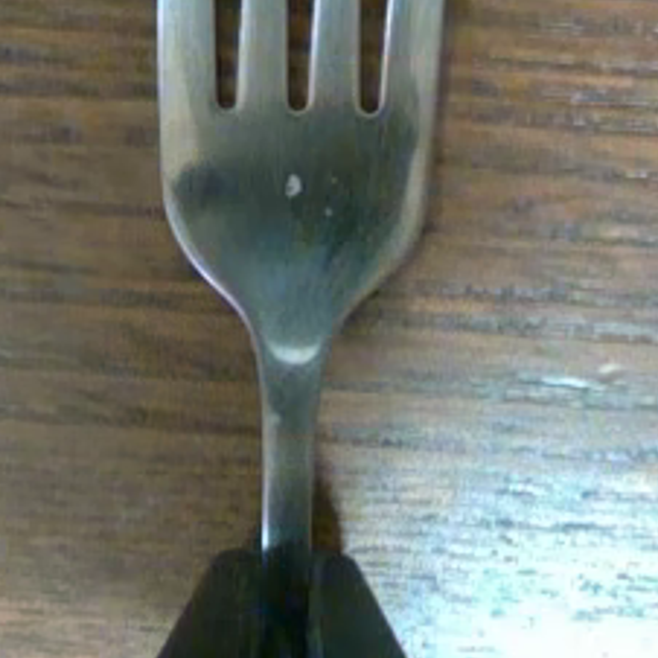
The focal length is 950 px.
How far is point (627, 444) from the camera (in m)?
0.093
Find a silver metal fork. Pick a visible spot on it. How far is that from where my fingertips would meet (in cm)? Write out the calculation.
Where the fingertips would meet: at (274, 596), depth ≈ 9.5 cm
Silver metal fork: at (295, 181), depth ≈ 8.6 cm
Forward = object depth − fingertip depth = 8.6 − 9.5 = -0.9 cm
Right of the fingertips ≈ 0.2 cm
Down from the fingertips ≈ -4.1 cm
Total distance = √(forward² + right² + down²) = √((-0.9)² + 0.2² + (-4.1)²) = 4.2 cm
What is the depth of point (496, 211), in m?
0.088
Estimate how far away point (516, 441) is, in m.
0.093
